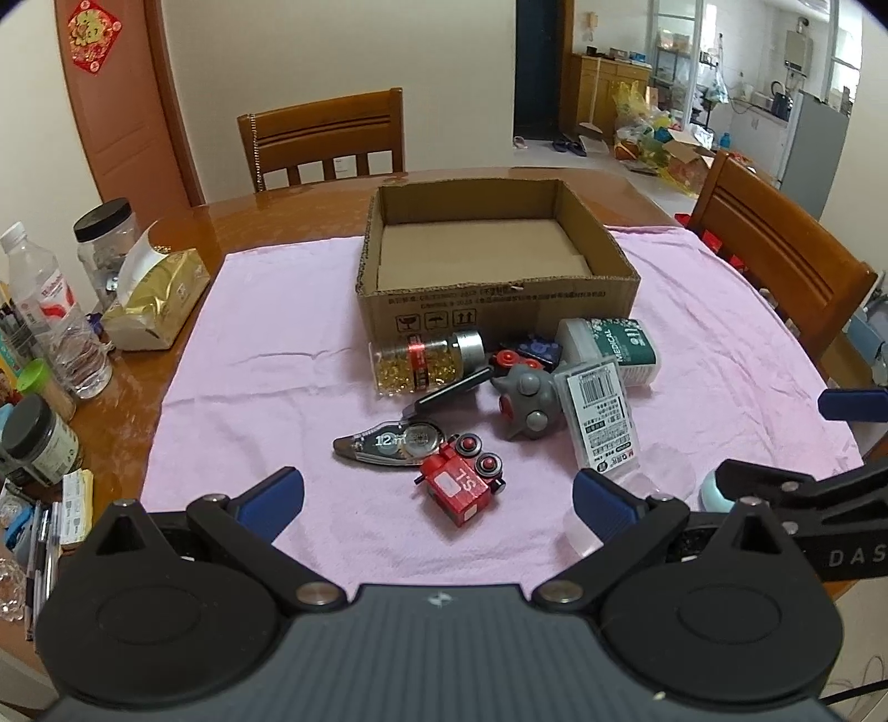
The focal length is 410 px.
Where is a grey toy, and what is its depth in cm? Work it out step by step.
Position in the image: (528, 397)
Edges: (517, 364), (540, 437)
Apparent size = sqrt((540 - 517)^2 + (437 - 364)^2) = 77 px
Physical size: about 5.8 cm
Distance from the camera = focal length * physical size / apparent size = 410 * 5.8 / 77 = 30.9 cm
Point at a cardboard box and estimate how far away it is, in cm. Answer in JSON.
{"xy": [498, 256], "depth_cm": 46.7}
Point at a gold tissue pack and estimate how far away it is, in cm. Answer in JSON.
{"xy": [161, 286], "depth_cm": 39.1}
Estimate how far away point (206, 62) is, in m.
1.379
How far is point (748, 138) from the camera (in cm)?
296.1
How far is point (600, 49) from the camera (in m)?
2.749
